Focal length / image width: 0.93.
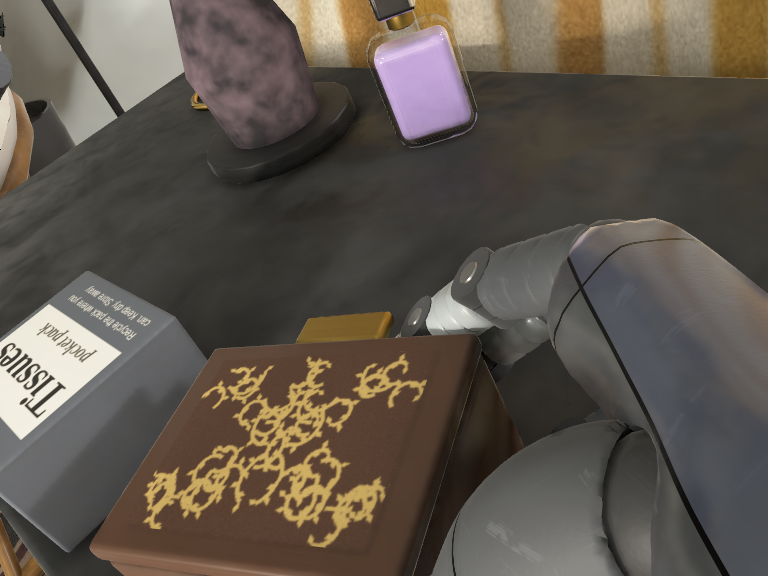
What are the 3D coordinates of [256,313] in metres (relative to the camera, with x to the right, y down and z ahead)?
(-0.057, 0.012, 0.324)

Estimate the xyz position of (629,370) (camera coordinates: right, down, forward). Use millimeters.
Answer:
(35, 12, 103)

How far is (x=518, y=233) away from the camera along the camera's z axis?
0.299 m

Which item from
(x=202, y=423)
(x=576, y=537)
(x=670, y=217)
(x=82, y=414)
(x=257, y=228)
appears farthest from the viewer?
(x=257, y=228)

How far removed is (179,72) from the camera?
7.696ft

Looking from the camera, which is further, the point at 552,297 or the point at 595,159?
the point at 595,159

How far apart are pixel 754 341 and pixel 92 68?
2.017 meters

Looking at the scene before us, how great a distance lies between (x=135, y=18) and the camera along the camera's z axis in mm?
2209

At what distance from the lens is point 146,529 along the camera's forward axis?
0.581 ft

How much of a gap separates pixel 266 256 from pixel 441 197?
92mm

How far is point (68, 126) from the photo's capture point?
84.51 inches

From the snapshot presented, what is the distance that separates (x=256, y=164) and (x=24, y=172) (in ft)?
1.946

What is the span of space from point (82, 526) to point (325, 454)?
132 millimetres

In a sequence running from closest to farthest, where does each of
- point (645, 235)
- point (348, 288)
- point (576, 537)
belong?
1. point (576, 537)
2. point (645, 235)
3. point (348, 288)

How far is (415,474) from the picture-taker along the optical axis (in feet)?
0.512

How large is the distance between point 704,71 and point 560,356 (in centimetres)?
34.8

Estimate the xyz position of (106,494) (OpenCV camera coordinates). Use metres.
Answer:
(-0.100, 0.074, 0.258)

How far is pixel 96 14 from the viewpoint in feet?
6.982

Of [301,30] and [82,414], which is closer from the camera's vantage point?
[82,414]

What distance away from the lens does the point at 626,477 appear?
0.304 feet

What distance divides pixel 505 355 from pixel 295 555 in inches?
3.22

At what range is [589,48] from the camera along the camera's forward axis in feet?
1.496

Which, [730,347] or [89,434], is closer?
[730,347]
